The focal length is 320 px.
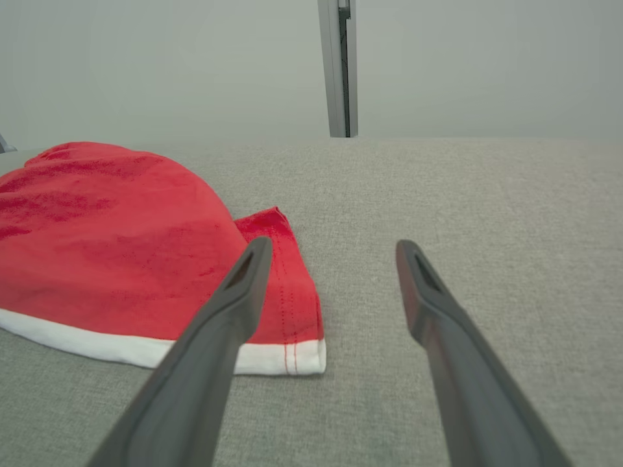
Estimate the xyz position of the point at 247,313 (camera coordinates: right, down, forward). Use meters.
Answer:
(-0.017, 0.021, 0.084)

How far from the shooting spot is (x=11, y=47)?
0.754m

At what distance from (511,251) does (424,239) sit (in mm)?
58

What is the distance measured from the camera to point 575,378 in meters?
0.141

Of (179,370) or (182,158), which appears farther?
(182,158)

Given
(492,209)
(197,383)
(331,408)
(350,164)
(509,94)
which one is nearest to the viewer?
(197,383)

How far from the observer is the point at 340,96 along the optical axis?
0.657m

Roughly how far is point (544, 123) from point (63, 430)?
795 mm

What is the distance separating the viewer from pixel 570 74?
530 mm

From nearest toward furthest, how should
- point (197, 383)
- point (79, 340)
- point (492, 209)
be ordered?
point (197, 383) → point (79, 340) → point (492, 209)

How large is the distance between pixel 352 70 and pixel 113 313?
0.607 m

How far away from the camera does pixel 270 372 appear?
163 mm

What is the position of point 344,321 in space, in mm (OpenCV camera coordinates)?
(19, 50, 181)

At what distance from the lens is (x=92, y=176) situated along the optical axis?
0.279 m

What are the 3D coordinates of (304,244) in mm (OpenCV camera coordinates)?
(-5, 7, 234)

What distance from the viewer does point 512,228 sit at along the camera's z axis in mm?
223

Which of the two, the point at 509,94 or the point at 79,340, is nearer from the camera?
the point at 79,340

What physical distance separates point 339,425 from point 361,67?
63.9 centimetres

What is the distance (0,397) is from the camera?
0.175m

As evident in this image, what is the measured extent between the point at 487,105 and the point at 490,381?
68.8cm

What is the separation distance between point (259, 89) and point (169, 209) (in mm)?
522

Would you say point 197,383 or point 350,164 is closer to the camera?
point 197,383

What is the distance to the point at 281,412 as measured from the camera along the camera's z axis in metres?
0.150
